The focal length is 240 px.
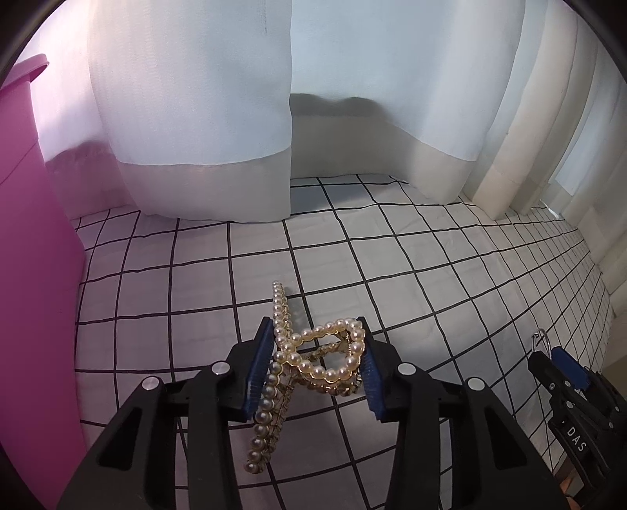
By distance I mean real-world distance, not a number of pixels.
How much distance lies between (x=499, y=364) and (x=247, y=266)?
22.5 centimetres

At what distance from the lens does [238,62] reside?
0.086 m

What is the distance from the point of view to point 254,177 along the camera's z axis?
0.508 feet

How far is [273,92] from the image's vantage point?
11.5 centimetres

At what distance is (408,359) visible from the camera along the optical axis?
0.146 meters

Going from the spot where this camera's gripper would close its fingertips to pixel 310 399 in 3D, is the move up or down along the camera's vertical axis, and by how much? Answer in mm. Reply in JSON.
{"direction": "down", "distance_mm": 46}

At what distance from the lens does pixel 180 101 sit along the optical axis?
0.308 ft

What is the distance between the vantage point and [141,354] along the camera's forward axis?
120 millimetres

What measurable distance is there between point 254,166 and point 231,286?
84 mm

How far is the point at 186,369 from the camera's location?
4.84 inches

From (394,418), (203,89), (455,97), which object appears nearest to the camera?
(394,418)

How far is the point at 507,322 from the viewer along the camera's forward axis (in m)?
0.171

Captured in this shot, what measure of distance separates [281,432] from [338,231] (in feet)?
0.520

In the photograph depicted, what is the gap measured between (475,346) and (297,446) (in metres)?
0.153

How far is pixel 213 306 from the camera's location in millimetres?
150

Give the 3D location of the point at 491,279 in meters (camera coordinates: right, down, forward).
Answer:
(0.185, 0.018, 0.199)

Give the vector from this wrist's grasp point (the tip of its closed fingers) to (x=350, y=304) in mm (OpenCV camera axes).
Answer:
(26, -5, 35)

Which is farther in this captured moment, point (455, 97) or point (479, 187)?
point (479, 187)

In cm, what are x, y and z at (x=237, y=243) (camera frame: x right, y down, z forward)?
(-6.1, -1.4, 18.2)

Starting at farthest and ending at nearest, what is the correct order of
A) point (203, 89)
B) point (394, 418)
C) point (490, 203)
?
point (490, 203), point (203, 89), point (394, 418)

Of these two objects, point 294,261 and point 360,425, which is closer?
point 360,425

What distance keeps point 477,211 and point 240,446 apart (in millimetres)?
352

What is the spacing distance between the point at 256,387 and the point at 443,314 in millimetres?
156

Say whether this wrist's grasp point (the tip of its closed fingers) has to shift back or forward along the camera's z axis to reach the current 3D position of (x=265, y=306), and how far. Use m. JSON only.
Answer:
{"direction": "forward", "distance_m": 0.026}

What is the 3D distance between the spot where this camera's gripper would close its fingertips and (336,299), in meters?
0.040

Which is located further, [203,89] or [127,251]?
[127,251]

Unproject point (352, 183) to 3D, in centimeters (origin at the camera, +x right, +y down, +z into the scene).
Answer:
(4.1, -8.5, 24.9)
